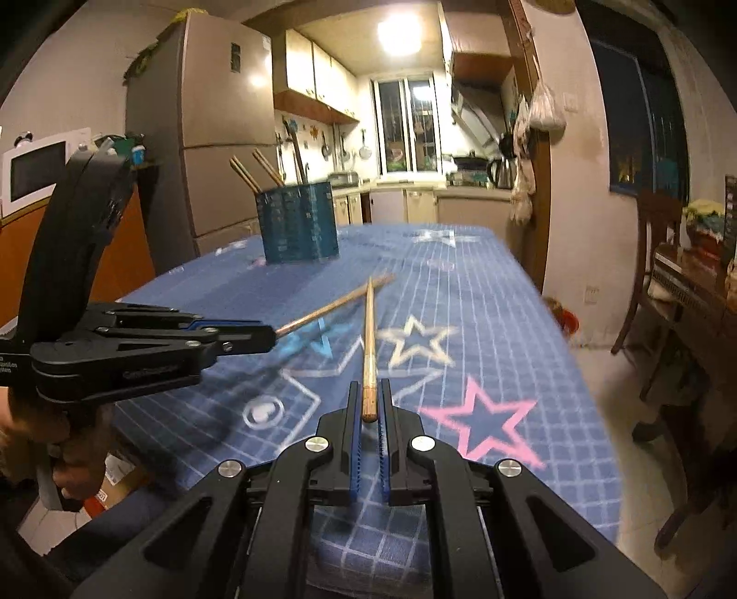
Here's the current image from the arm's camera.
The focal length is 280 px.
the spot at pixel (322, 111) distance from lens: 7.4 ft
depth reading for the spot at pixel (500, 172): 4.6 ft
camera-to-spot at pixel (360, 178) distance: 10.7 ft
